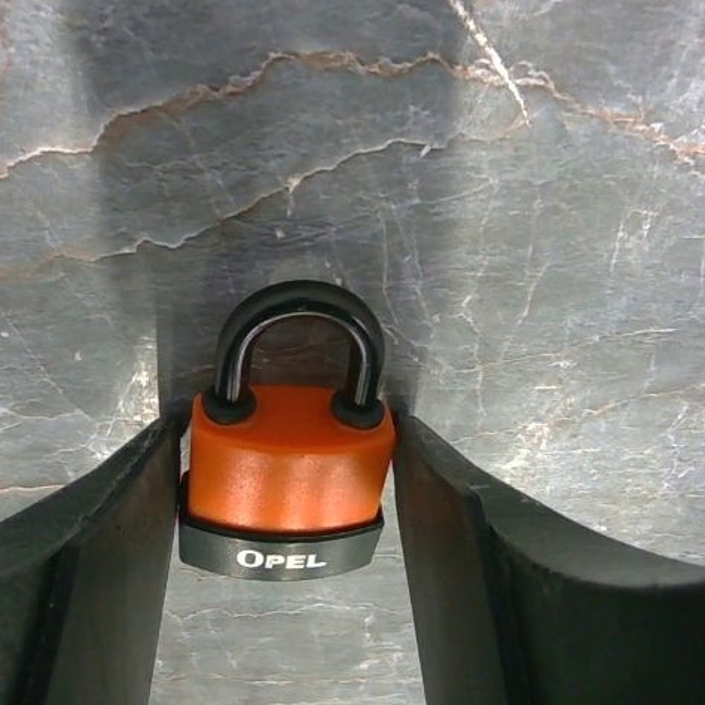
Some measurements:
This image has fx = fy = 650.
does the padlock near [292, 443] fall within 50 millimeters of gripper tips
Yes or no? yes
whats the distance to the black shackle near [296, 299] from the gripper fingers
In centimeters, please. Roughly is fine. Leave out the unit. 4
